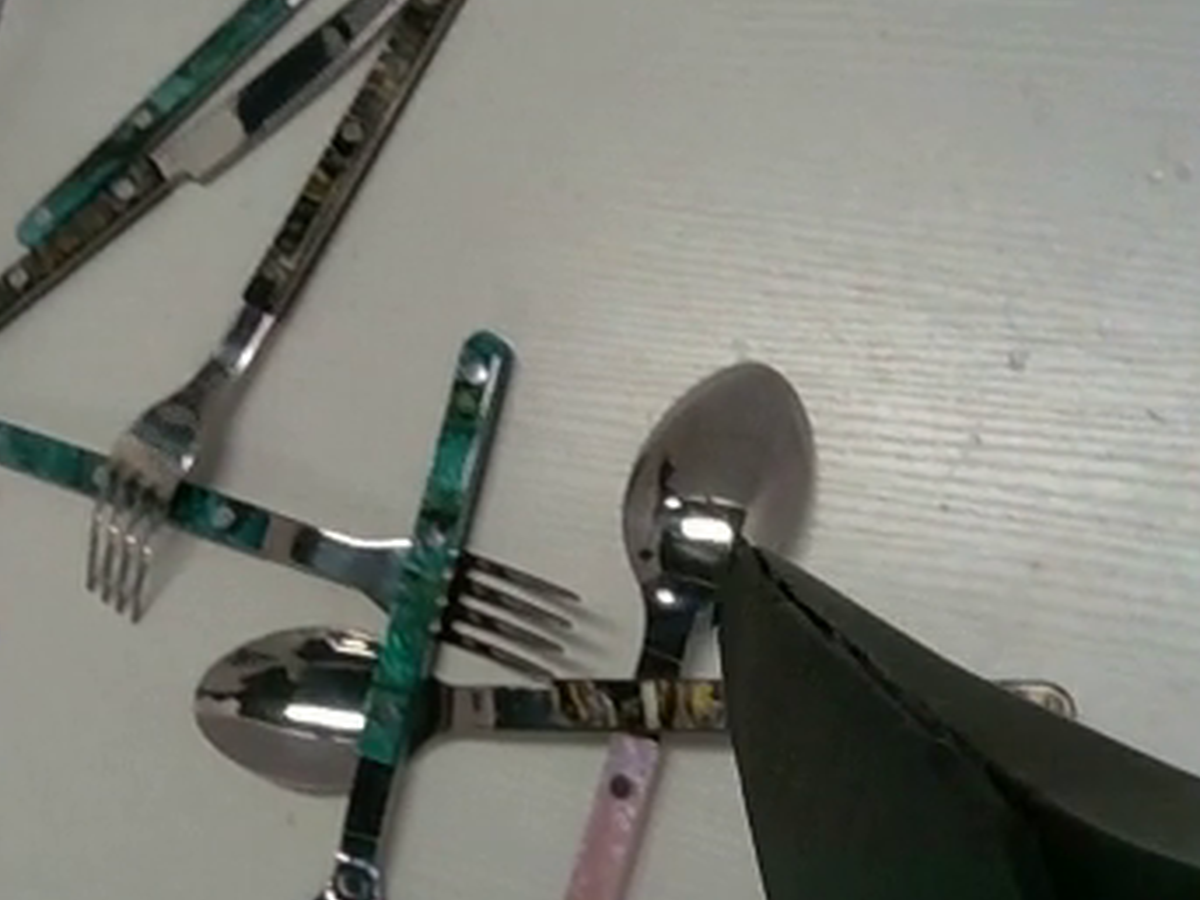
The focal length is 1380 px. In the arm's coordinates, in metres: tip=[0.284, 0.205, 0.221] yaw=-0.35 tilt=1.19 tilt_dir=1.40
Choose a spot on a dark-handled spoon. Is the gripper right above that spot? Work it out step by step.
Dark-handled spoon: at (442, 702)
Where the gripper would land: (732, 704)
Gap right in the picture ≈ -0.073 m
Gap up in the picture ≈ 0.002 m
Picture right, in the arm's axes = (cos(yaw), sin(yaw)) = (cos(-0.35), sin(-0.35)) = (0.939, -0.343)
Picture up, in the arm's axes = (-sin(yaw), cos(yaw)) = (0.343, 0.939)
Move = gap right * picture right + gap up * picture up = -0.073 * (0.939, -0.343) + 0.002 * (0.343, 0.939) = (-0.068, 0.027) m
Target = tip + move = (0.284, 0.205) + (-0.068, 0.027) = (0.216, 0.232) m
Length of the move = sqrt((-0.068)^2 + 0.027^2) = 0.073 m
Lined up (within 0.02 m)? 0.073 >= 0.02, so no
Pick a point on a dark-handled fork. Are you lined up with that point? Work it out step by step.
Dark-handled fork: at (306, 236)
Where the gripper would land: (732, 704)
Gap right in the picture ≈ -0.112 m
Gap up in the picture ≈ 0.134 m
Picture right, in the arm's axes = (cos(yaw), sin(yaw)) = (cos(-0.35), sin(-0.35)) = (0.939, -0.343)
Picture up, in the arm's axes = (-sin(yaw), cos(yaw)) = (0.343, 0.939)
Move = gap right * picture right + gap up * picture up = -0.112 * (0.939, -0.343) + 0.134 * (0.343, 0.939) = (-0.059, 0.164) m
Target = tip + move = (0.284, 0.205) + (-0.059, 0.164) = (0.225, 0.369) m
Length of the move = sqrt((-0.059)^2 + 0.164^2) = 0.174 m
Lined up (within 0.02 m)? 0.174 >= 0.02, so no
